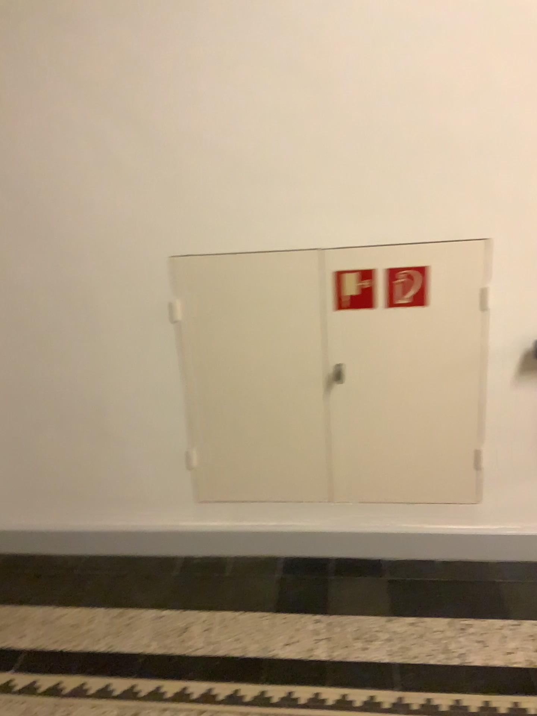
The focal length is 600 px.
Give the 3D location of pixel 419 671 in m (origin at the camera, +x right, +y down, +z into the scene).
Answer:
(0.46, 0.97, 1.81)

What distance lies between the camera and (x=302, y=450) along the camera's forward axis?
227 cm

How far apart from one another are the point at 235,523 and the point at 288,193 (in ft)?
4.20

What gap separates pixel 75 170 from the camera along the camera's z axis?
2043 mm

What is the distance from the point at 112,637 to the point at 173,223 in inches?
56.2

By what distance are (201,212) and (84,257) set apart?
1.49 ft

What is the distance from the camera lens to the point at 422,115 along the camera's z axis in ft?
6.26

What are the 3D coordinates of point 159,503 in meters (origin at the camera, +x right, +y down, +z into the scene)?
(-0.43, 0.61, 2.39)

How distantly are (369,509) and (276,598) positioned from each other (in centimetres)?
48

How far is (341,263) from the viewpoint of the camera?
6.78 ft

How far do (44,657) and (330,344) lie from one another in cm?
142

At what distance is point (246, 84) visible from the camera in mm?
1925

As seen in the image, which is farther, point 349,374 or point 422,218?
point 349,374

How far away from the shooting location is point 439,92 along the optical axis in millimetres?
1888

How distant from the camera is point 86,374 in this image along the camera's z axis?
225 centimetres

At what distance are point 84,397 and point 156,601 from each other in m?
0.80

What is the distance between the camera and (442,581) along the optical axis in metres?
2.19

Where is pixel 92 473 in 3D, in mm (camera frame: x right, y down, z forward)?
(-693, 485, 2369)

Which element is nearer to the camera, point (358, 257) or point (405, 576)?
point (358, 257)

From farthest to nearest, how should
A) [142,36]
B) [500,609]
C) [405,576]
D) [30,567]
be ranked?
[30,567], [405,576], [500,609], [142,36]

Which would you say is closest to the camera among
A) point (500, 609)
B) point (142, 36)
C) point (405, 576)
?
point (142, 36)

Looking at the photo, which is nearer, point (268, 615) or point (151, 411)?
point (268, 615)

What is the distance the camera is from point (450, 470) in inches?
88.6
